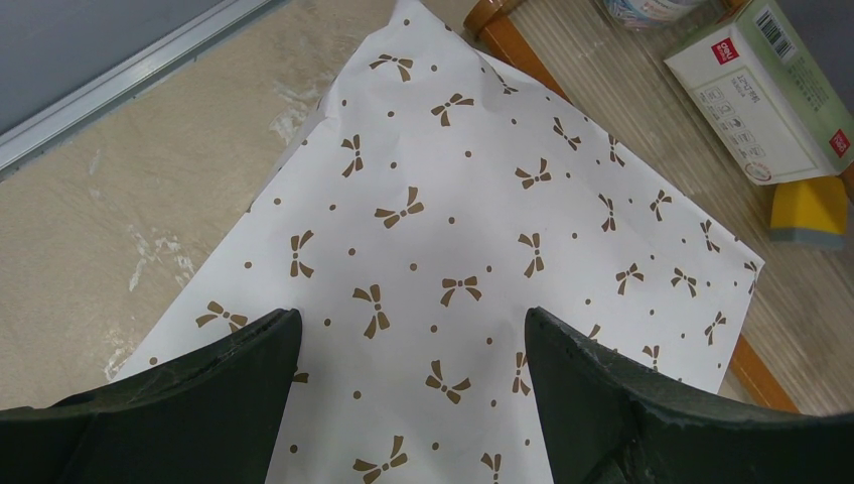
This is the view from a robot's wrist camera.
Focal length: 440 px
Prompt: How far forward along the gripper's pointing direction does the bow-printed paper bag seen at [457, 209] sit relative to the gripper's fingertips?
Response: Roughly 4 centimetres.

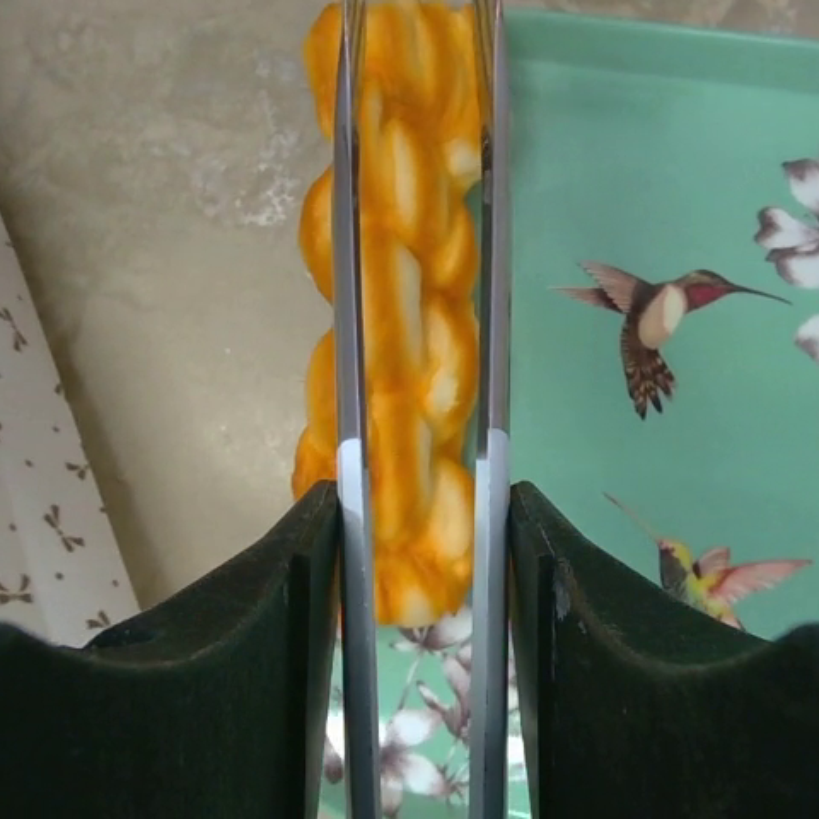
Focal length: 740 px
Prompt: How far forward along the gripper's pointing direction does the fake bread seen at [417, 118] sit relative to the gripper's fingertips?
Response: Roughly 16 centimetres.

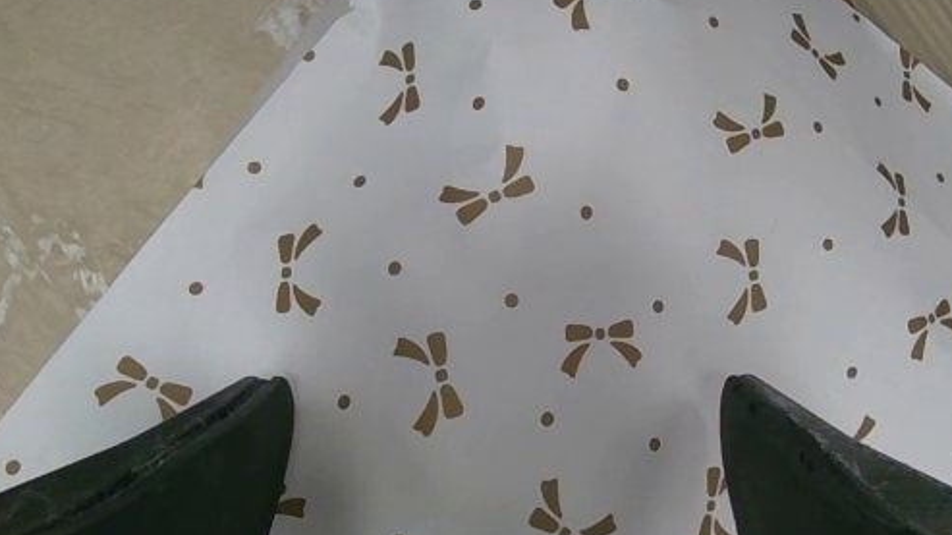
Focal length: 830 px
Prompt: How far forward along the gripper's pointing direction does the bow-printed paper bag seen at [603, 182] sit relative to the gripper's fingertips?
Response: Roughly 4 centimetres.

